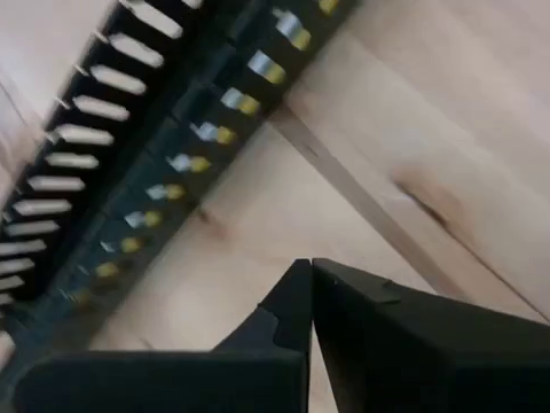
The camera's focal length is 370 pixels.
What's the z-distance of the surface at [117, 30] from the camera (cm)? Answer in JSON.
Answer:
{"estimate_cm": 13}
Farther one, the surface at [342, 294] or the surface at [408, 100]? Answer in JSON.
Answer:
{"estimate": "surface at [408, 100]"}
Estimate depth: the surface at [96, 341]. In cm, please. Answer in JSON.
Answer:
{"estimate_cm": 20}
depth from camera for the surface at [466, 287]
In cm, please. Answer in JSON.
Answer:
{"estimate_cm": 12}
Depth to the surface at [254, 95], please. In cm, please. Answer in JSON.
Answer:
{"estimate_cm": 14}
